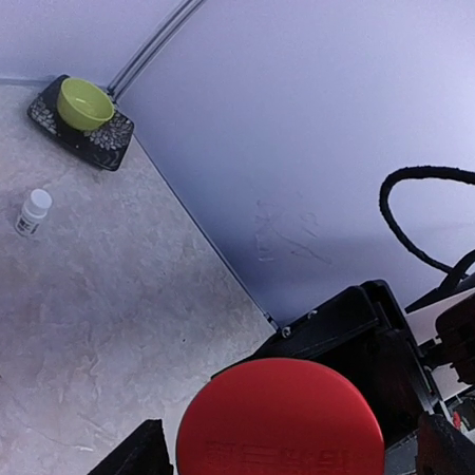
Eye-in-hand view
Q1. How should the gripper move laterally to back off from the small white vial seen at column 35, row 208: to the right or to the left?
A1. right

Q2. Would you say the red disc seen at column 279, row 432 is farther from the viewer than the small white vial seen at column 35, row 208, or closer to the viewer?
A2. closer

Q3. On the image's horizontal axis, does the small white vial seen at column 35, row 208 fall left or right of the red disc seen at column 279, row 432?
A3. left

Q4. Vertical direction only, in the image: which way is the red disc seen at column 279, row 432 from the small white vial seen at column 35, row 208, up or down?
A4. down

